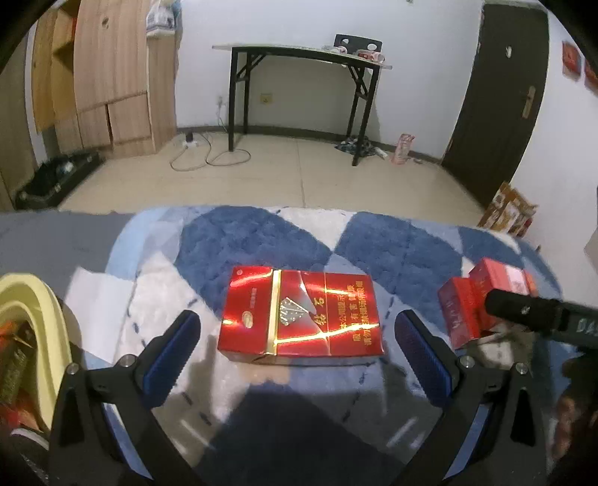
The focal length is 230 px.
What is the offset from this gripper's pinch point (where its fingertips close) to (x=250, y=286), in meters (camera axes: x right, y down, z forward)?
(-0.025, -0.012, 0.000)

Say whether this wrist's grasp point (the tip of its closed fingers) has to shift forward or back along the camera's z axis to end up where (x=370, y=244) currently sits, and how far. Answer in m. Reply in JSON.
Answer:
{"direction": "forward", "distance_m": 0.061}

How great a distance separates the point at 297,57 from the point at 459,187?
1644 mm

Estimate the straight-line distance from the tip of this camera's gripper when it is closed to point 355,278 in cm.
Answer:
4.4

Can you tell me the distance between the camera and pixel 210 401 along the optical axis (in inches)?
4.06

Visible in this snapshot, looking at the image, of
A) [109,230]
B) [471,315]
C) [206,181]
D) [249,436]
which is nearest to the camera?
[249,436]

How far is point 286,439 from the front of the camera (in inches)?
3.64

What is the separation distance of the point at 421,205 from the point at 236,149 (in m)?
1.20

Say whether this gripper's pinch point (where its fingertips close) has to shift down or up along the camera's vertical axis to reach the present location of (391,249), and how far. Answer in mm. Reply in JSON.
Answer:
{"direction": "up", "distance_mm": 33}

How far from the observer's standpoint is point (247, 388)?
4.39 inches

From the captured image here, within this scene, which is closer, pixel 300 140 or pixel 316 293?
pixel 316 293

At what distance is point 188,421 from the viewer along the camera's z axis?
92 millimetres

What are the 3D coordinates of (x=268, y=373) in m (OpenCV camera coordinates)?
(-0.015, 0.074, 0.119)

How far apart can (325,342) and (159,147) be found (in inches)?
67.83

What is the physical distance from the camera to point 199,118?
1489 millimetres

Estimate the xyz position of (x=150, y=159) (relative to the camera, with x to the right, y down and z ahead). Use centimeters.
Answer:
(-95.4, -58.9, 122.6)

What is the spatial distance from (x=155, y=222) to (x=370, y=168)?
1469 millimetres

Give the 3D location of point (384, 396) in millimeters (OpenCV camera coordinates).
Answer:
(56, 91, 110)

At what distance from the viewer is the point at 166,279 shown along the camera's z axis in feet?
0.49

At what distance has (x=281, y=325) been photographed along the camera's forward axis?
116 mm

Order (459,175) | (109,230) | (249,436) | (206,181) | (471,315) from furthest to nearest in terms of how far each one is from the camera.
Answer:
(459,175) → (206,181) → (109,230) → (471,315) → (249,436)

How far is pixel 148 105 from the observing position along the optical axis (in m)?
1.02

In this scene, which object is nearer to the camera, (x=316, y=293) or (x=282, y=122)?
(x=316, y=293)

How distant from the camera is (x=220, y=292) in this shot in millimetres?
150

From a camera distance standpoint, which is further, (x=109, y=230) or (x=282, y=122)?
(x=282, y=122)

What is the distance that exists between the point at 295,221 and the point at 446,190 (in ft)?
5.77

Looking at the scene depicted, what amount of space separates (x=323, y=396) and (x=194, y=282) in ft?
0.38
